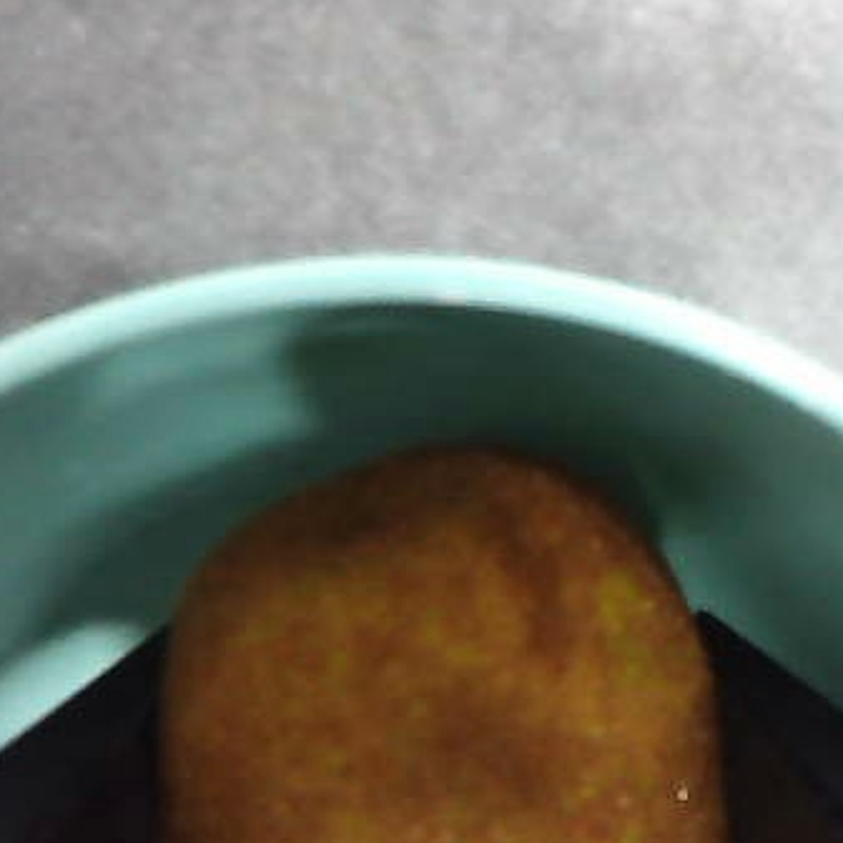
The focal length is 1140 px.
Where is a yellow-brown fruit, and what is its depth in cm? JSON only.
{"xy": [447, 743], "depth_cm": 8.9}
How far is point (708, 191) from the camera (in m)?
0.133
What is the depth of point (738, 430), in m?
0.093
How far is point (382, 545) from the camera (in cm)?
9.7
